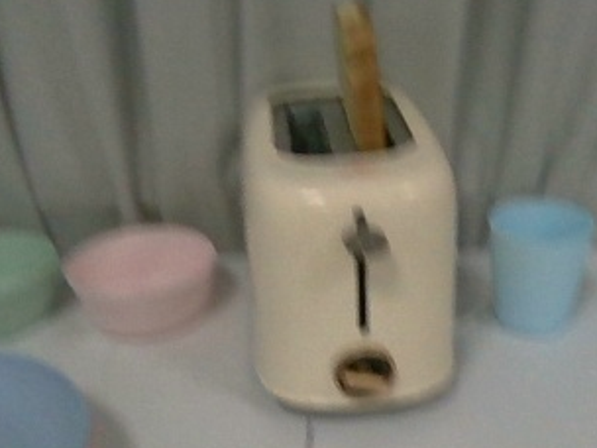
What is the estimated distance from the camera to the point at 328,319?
1.521 feet

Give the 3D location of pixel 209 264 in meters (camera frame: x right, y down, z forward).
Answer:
(-0.069, 0.032, 0.614)

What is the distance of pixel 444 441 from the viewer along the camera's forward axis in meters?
0.472

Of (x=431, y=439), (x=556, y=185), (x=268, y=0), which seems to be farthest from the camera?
(x=556, y=185)

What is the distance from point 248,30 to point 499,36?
0.622 feet

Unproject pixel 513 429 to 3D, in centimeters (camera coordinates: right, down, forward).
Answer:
(13.6, 13.0, 48.0)

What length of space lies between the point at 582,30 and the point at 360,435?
0.344m

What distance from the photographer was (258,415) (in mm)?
505

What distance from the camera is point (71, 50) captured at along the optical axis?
62.5cm

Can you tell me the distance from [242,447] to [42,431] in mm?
124

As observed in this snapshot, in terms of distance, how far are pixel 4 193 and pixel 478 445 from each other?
1.486ft

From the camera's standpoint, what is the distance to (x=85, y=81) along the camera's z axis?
24.42 inches

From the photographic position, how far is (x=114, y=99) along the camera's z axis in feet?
2.056

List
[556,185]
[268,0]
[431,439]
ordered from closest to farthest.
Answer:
[431,439], [268,0], [556,185]

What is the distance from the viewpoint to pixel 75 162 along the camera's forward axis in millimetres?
671

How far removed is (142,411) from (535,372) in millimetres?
272

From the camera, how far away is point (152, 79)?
61.2cm

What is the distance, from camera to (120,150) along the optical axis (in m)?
0.644

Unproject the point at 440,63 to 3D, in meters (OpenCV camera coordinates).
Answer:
(0.107, -0.118, 0.601)

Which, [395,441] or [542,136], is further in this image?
[542,136]

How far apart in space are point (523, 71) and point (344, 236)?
25.4 cm

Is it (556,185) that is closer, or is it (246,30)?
(246,30)

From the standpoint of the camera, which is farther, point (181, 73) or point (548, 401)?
point (181, 73)
